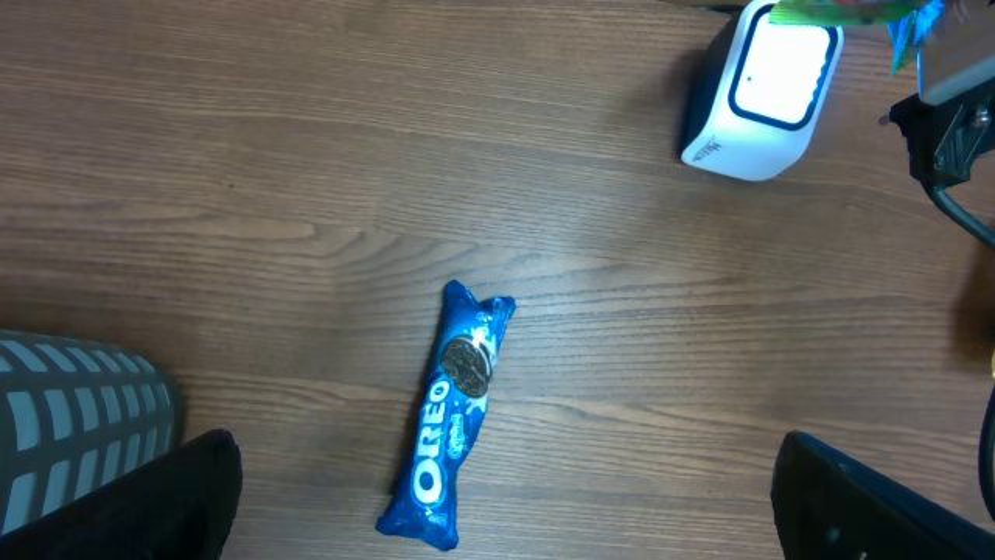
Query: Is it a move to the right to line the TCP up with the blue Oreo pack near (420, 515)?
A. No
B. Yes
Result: A
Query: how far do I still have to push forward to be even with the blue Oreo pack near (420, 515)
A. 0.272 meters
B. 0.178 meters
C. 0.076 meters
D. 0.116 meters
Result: B
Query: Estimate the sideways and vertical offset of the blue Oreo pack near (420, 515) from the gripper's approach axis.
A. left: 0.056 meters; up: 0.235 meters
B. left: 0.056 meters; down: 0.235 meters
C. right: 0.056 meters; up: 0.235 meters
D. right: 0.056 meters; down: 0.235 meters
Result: B
